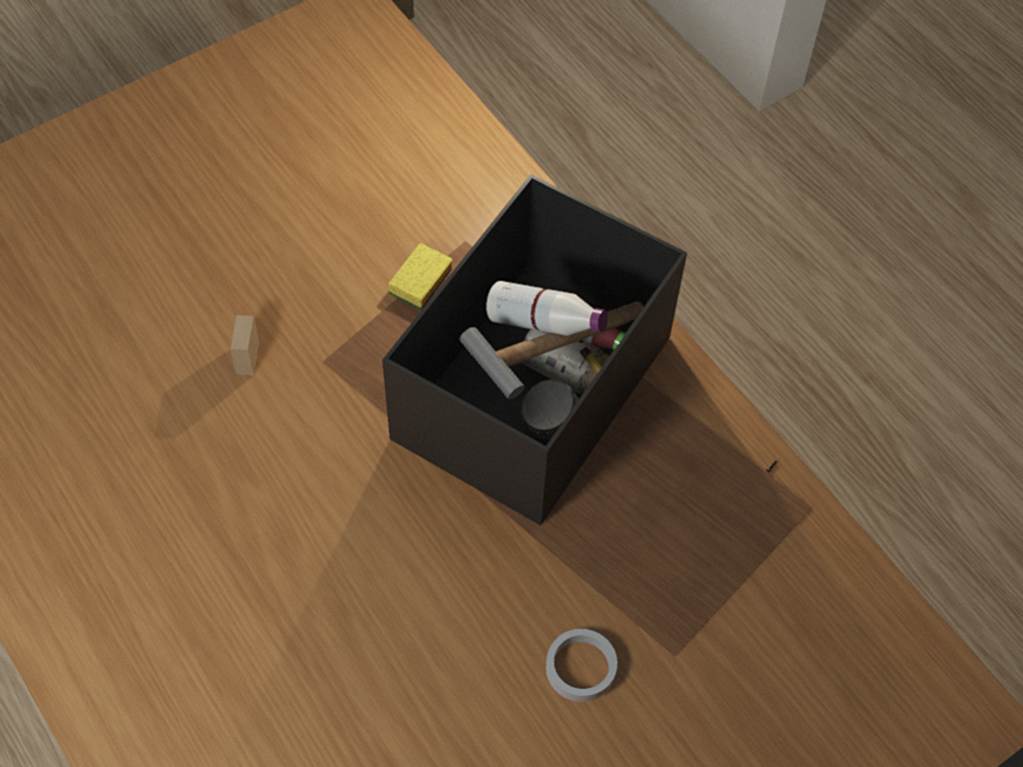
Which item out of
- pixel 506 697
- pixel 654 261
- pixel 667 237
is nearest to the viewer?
pixel 506 697

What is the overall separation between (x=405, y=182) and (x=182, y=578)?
0.759 m

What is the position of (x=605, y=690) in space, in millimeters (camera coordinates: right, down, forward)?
(126, 410, 2058)

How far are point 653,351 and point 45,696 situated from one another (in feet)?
3.233

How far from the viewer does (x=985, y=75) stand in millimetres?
3667

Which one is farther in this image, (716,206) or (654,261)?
(716,206)

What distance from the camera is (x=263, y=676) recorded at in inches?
81.39

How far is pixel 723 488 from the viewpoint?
222.7 centimetres

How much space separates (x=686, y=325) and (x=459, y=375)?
1071 mm

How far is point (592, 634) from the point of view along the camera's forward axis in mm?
2083

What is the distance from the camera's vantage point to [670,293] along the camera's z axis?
2206 millimetres

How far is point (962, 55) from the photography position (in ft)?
12.134

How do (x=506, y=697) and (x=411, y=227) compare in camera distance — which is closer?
(x=506, y=697)

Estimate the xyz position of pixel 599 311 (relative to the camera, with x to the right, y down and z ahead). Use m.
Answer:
(0.121, -0.099, 2.108)

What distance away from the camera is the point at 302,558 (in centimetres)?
215.8

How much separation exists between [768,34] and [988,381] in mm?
896

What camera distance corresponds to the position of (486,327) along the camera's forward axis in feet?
7.739
